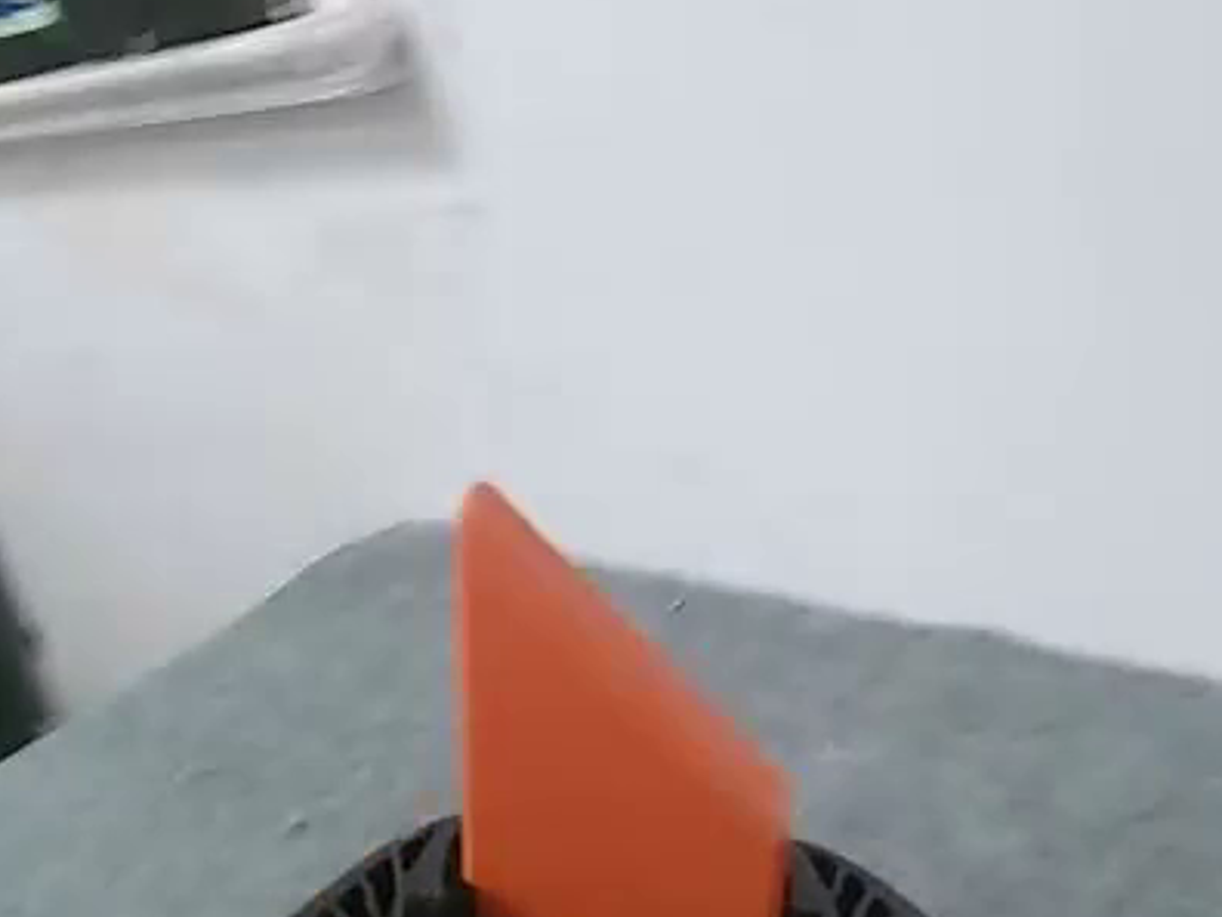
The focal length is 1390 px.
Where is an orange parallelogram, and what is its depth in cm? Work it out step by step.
Pixel: (621, 816)
Endpoints: (468, 870), (786, 859)
Size in the image = sqrt((786 - 468)**2 + (870 - 859)**2) = 318 px
True size ~ 2.8 cm
Distance = focal length * true size / size in the image = 1390 * 2.8 / 318 = 12.2 cm
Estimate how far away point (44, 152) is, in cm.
76.9
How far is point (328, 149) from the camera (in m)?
0.63
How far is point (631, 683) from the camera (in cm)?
11.2
